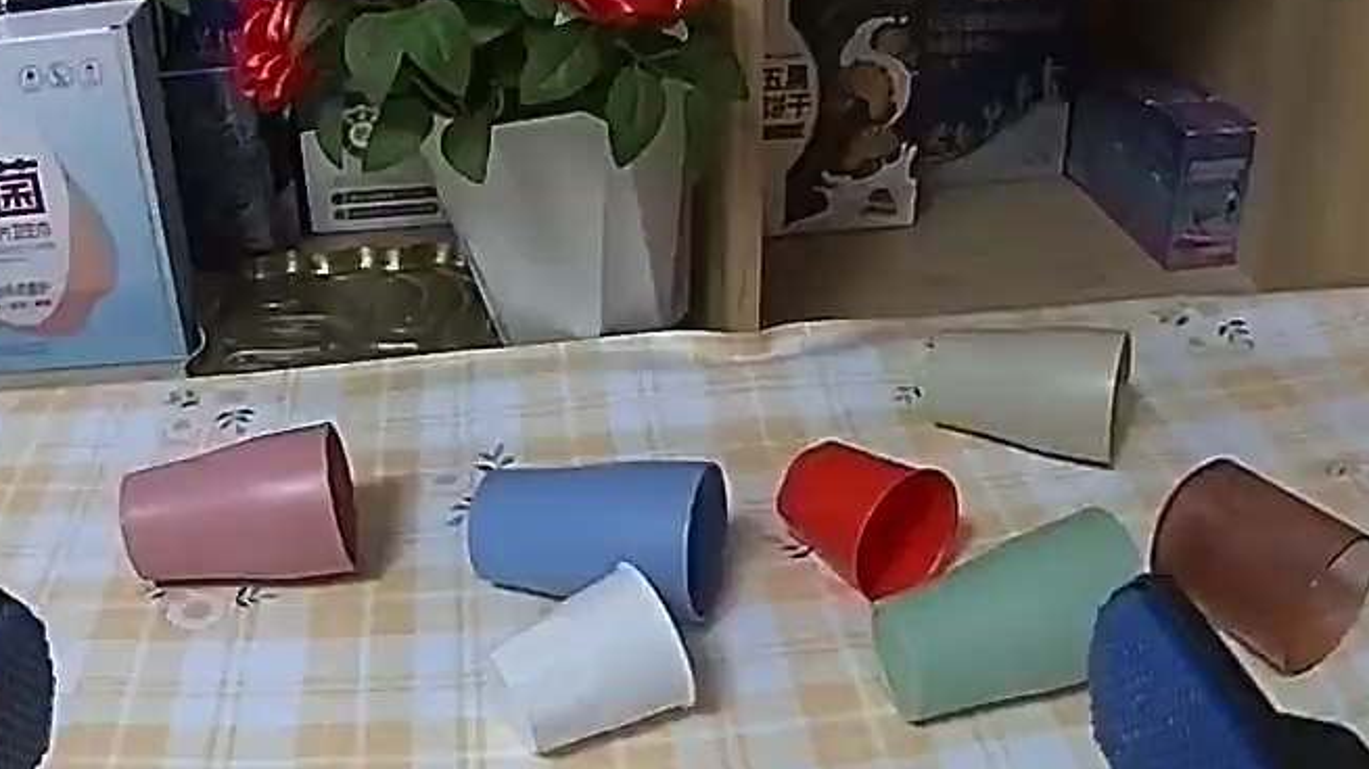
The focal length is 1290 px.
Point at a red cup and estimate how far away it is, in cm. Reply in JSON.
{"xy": [866, 515], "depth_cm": 53.6}
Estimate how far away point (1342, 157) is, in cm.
74.8
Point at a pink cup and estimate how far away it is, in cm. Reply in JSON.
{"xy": [239, 515], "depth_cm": 54.9}
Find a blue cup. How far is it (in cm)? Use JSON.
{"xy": [542, 525], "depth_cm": 54.7}
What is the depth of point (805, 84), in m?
0.922
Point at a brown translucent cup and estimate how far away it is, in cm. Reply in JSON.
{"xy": [1261, 563], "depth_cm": 48.1}
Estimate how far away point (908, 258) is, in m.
0.933
